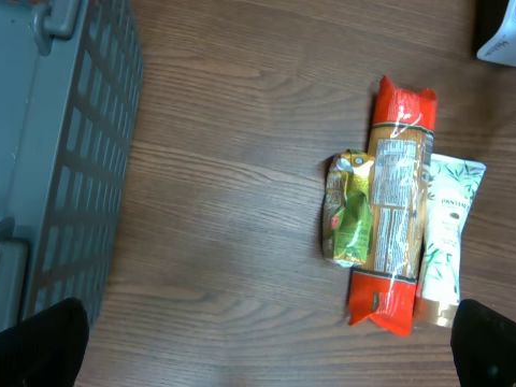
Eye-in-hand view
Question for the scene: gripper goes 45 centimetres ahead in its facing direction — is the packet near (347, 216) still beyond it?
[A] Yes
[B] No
B
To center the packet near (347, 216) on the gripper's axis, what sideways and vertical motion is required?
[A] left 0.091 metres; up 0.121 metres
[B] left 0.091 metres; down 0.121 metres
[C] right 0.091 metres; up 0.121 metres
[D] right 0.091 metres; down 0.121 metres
D
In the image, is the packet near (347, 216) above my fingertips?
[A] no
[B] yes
B
